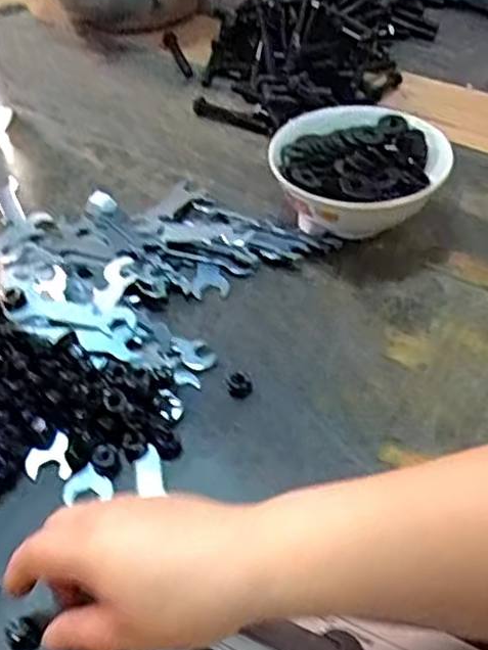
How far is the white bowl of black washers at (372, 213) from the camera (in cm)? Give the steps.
Edge pixels: (267, 160), (454, 160)
Real size ≈ 15.2 cm
Apparent size = 454 − 267 = 187 px
Focal length ≈ 720 px
Depth = focal length × real size / apparent size = 720 × 15.2 / 187 = 58.5 cm
